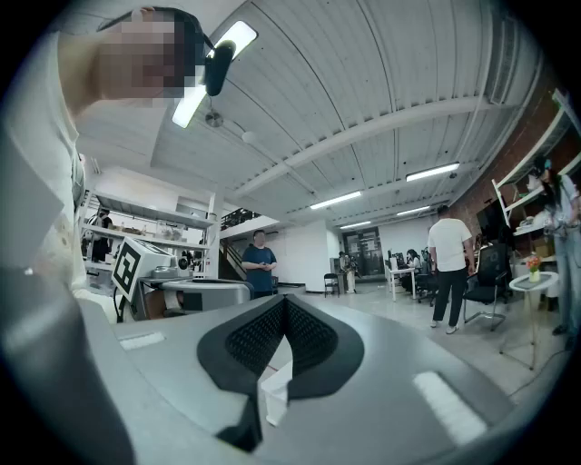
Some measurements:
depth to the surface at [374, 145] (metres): 1.89
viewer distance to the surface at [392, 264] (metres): 2.91
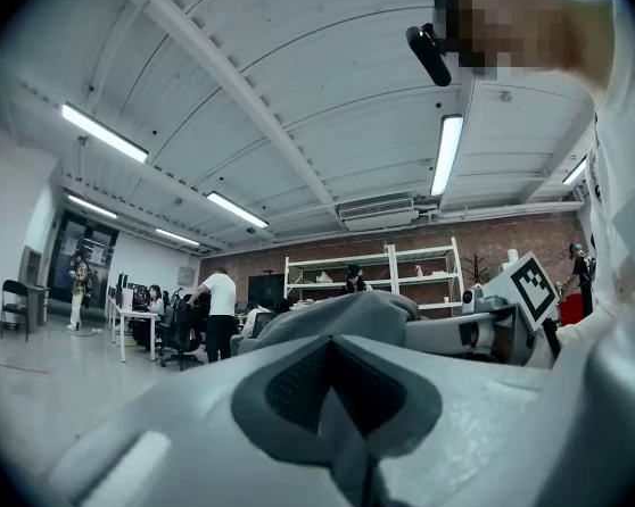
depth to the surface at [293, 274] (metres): 3.76
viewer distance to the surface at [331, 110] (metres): 1.43
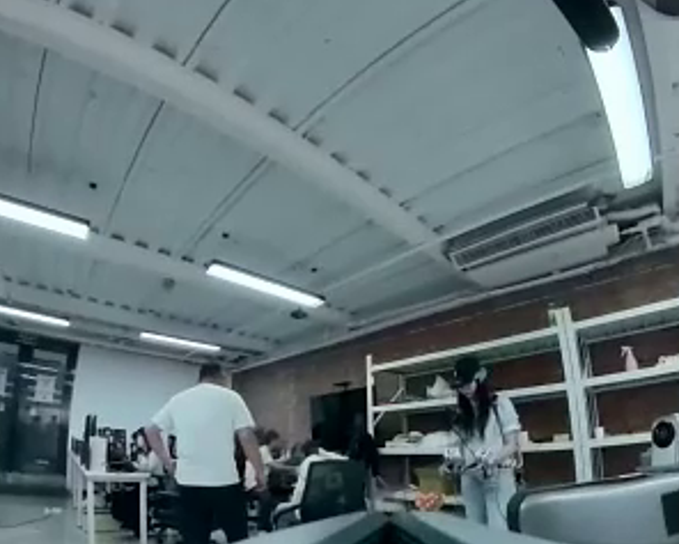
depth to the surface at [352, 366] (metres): 4.57
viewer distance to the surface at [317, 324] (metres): 5.15
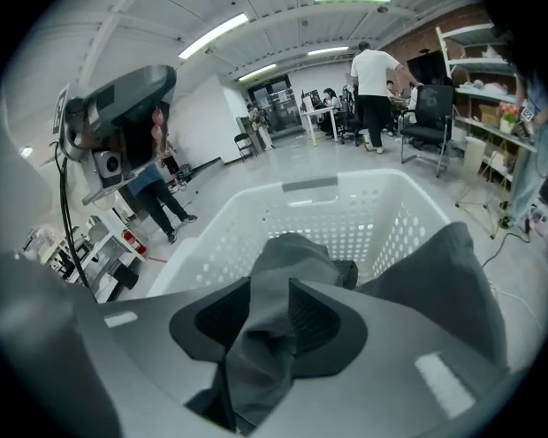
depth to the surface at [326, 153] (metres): 2.17
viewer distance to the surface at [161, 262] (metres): 1.24
